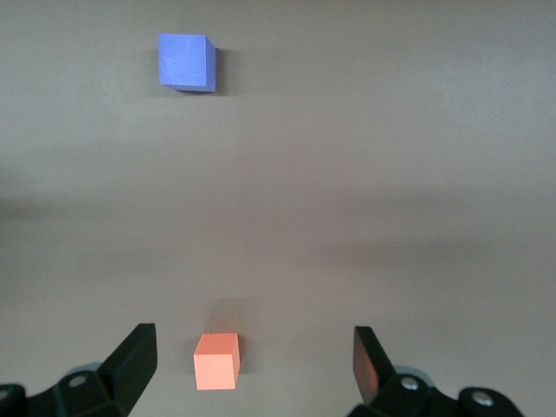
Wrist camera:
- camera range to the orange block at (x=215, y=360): 51.5 centimetres
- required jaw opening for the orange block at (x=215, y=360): 7.5 centimetres
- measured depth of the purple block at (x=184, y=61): 41.4 centimetres
